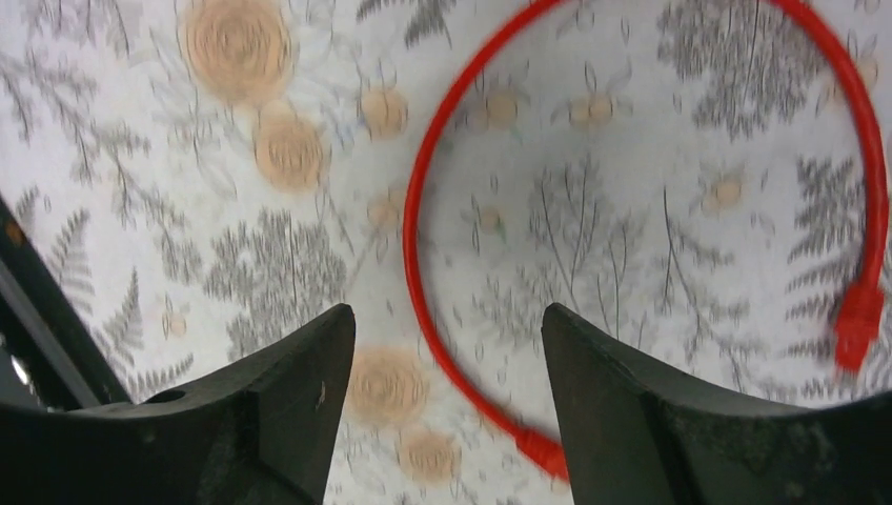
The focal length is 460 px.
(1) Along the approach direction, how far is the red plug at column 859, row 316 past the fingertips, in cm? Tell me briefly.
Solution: The red plug at column 859, row 316: 1.6 cm.
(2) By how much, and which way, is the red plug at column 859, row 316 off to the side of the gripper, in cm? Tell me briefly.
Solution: 16.4 cm right.
